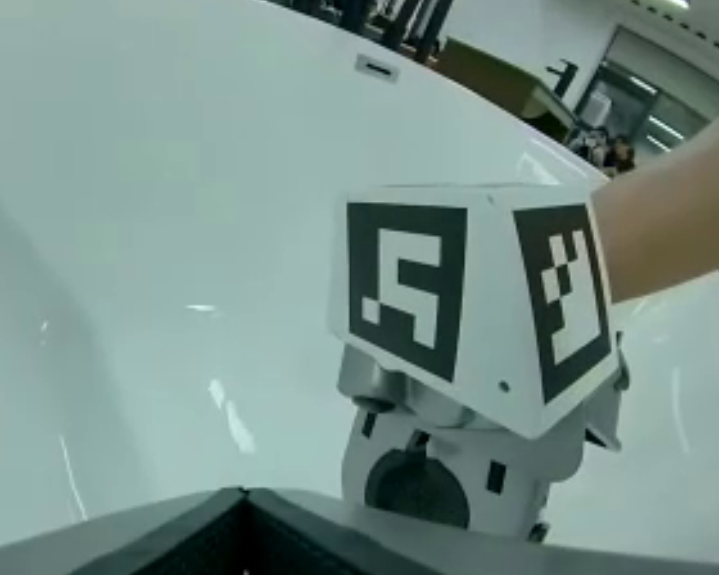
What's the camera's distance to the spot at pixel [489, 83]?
1.566 meters
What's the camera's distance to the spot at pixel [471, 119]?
0.904 meters
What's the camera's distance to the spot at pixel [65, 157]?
0.344 meters
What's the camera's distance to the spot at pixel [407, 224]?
0.127 meters
